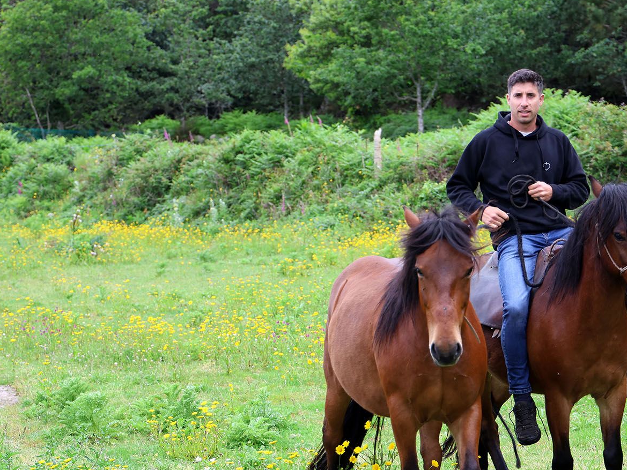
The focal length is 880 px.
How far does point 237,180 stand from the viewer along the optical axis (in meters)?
21.8

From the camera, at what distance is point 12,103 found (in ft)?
142

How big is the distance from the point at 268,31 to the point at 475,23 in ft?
39.4

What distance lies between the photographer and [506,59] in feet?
119

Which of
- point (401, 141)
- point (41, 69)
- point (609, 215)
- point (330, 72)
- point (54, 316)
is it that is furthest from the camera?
point (41, 69)

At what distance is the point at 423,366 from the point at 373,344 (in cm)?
52

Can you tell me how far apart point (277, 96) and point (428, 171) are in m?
27.1

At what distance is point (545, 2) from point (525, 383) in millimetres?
33376

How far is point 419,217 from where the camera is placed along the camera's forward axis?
4815 mm

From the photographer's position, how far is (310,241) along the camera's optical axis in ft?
57.8

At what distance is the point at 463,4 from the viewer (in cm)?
3763

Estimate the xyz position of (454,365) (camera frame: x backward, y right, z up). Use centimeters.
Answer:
(-459, 74, -69)

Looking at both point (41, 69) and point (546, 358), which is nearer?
point (546, 358)

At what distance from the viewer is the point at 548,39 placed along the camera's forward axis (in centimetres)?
3667

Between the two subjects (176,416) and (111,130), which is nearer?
(176,416)

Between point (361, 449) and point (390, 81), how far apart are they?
30.7 metres

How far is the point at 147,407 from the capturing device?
794 centimetres

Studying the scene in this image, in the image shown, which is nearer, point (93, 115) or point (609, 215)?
point (609, 215)

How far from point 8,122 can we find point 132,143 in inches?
866

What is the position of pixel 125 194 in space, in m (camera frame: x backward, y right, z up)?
(-23.04, -4.83, 1.05)

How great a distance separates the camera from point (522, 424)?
5.29 metres

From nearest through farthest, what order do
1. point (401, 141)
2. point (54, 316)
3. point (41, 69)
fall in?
point (54, 316) < point (401, 141) < point (41, 69)

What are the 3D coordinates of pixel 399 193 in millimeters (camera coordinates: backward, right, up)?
(-18731, 1833, 880)
